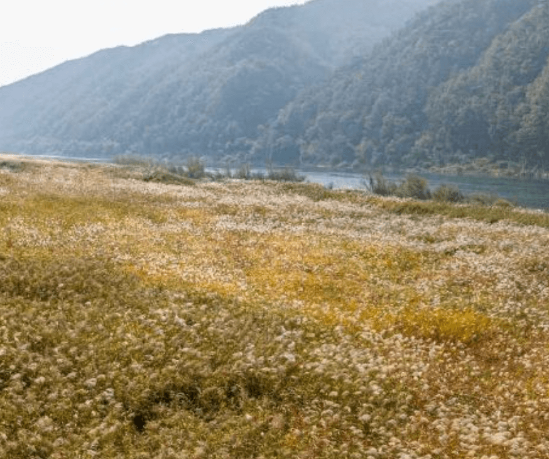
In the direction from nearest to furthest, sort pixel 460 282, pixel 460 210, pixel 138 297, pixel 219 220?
pixel 138 297, pixel 460 282, pixel 219 220, pixel 460 210

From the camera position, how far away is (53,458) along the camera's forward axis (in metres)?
10.4

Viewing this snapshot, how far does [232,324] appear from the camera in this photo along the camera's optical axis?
17141mm

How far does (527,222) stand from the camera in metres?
43.4

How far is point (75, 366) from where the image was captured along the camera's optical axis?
13508 mm

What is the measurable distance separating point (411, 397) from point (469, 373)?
2.81 metres

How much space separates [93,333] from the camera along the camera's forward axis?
49.7 ft

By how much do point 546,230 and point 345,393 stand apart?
30152 millimetres

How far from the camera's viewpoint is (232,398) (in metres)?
13.4

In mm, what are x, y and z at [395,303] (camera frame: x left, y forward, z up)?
(-4409, 21453, -2691)

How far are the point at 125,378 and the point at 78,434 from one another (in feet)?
6.57

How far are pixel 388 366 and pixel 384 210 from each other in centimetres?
3575

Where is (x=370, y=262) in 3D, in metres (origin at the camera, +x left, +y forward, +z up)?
(-4.63, 28.23, -1.58)

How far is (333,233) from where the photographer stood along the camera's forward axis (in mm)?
35844

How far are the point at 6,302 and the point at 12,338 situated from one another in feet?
8.47

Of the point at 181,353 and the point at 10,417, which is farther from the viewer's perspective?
the point at 181,353

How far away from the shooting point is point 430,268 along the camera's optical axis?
27875mm

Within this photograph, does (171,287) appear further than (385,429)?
Yes

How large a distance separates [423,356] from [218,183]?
52535 mm

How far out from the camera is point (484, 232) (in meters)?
37.4

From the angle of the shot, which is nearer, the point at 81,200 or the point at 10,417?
the point at 10,417

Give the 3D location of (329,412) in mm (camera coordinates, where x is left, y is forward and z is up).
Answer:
(-1201, 12852, -3986)

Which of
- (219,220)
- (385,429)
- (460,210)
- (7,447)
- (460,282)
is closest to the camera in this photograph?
(7,447)
